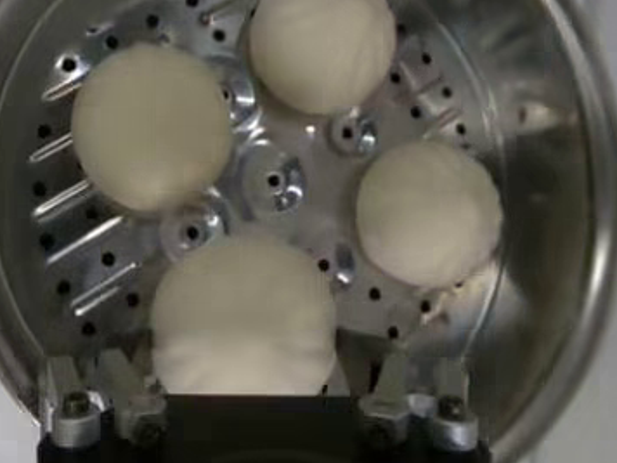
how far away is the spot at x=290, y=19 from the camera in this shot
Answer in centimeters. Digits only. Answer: 27.0
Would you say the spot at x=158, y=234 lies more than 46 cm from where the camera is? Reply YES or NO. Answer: NO
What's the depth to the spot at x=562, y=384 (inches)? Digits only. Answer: 10.2
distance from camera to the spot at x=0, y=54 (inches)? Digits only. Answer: 8.8
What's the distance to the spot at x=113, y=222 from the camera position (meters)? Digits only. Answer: 0.265
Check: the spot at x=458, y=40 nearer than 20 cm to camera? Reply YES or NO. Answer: NO
